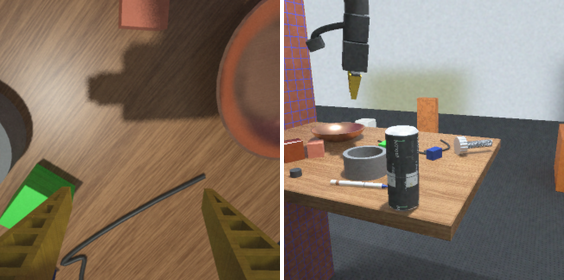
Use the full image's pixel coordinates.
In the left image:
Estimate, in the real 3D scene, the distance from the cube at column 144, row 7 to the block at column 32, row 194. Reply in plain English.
A straight line from the cube at column 144, row 7 to the block at column 32, row 194 would be 184 mm long.
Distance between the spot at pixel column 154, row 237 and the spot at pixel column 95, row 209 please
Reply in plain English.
As the crow flies, the spot at pixel column 154, row 237 to the spot at pixel column 95, row 209 is 86 mm.
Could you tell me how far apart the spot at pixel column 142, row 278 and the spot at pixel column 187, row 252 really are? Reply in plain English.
Taking depth into account, the spot at pixel column 142, row 278 and the spot at pixel column 187, row 252 are 70 mm apart.
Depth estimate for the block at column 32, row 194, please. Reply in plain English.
The block at column 32, row 194 sits 233 mm from the camera.
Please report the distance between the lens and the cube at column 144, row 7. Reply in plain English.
From the viewpoint of this photo, the cube at column 144, row 7 is 207 mm away.
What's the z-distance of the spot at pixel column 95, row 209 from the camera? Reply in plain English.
The spot at pixel column 95, row 209 has a depth from the camera of 302 mm.
